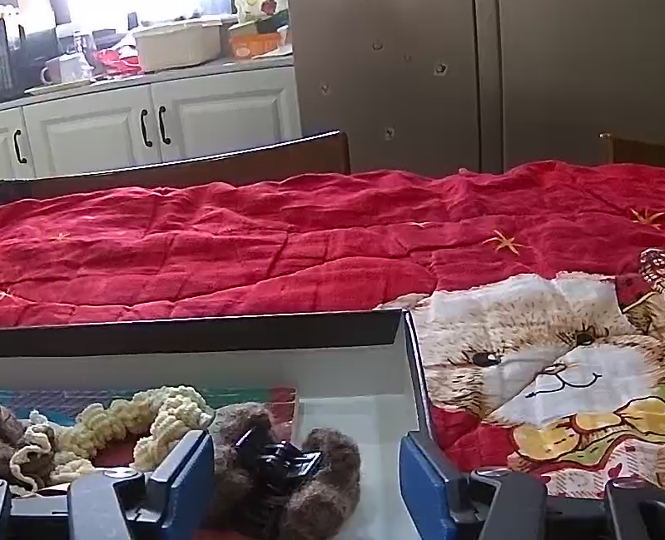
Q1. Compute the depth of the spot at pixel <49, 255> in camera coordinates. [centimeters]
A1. 44.4 cm.

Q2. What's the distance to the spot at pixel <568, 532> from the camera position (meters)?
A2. 0.085 m.

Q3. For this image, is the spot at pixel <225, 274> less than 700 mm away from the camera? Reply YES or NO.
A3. YES.

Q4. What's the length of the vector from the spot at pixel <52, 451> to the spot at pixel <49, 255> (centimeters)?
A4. 27.8 cm.

